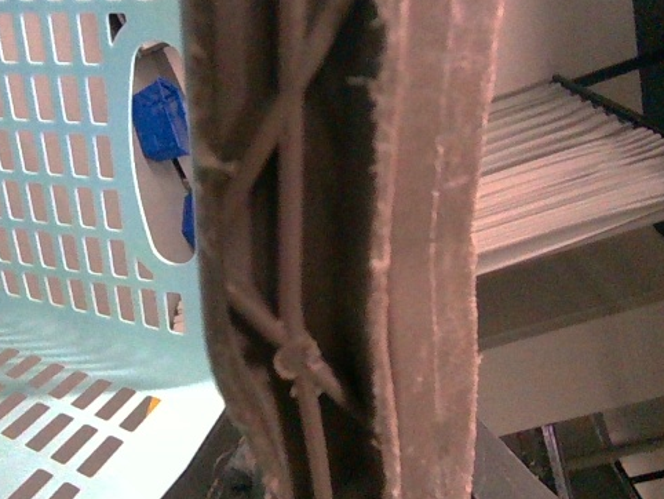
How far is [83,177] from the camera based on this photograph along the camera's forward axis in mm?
282

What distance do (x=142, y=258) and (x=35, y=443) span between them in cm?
10.5

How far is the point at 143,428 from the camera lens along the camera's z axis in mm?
269

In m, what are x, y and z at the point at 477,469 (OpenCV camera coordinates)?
(0.019, 0.029, 0.075)

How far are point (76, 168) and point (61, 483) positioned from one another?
155mm

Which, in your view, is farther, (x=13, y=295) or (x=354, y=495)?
(x=13, y=295)

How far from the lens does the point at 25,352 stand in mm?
311

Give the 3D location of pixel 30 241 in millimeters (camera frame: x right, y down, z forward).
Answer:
(-176, -4, 308)

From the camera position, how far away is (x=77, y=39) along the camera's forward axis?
9.89 inches

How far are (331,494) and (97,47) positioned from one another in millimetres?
253

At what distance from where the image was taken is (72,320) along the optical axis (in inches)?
12.60

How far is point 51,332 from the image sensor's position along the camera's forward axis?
0.323 meters

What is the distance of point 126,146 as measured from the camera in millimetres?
266

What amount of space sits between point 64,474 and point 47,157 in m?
0.161

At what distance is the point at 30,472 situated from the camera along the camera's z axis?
0.246 metres

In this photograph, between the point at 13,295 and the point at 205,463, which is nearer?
the point at 205,463
